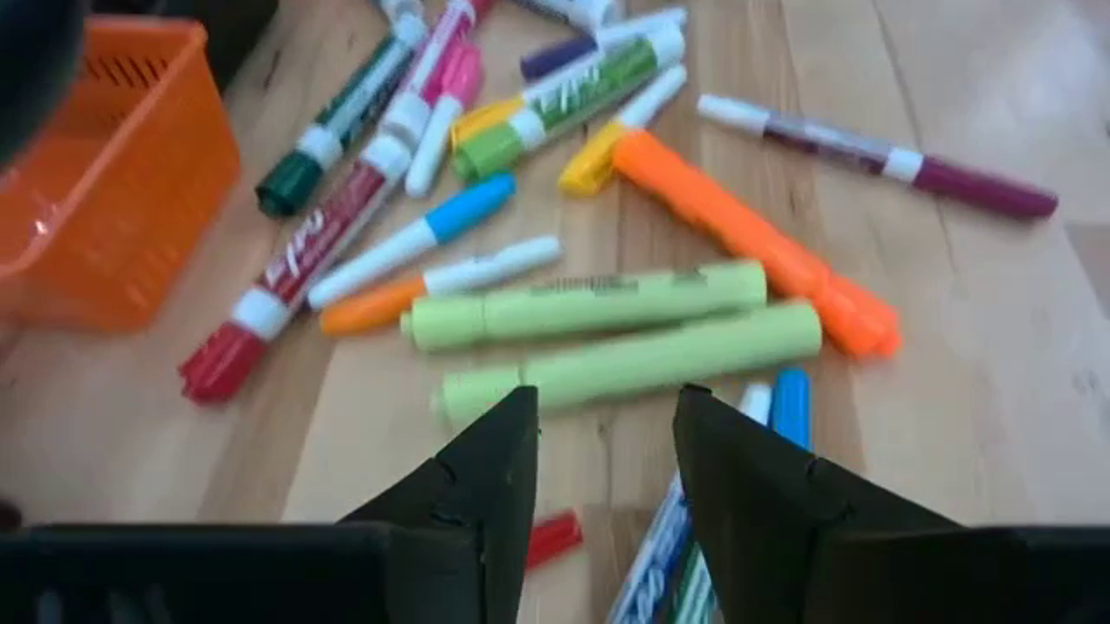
### Which is horizontally closer to the image's left edge, the orange marker at pixel (857, 318) or the pale green marker at pixel (568, 305)?
a) the pale green marker
b) the orange marker
a) the pale green marker

### In the picture, if the orange marker at pixel (857, 318) slid a little to the left, would the sideways gap between the orange marker at pixel (857, 318) and the pale green marker at pixel (568, 305) widen?
a) no
b) yes
a) no

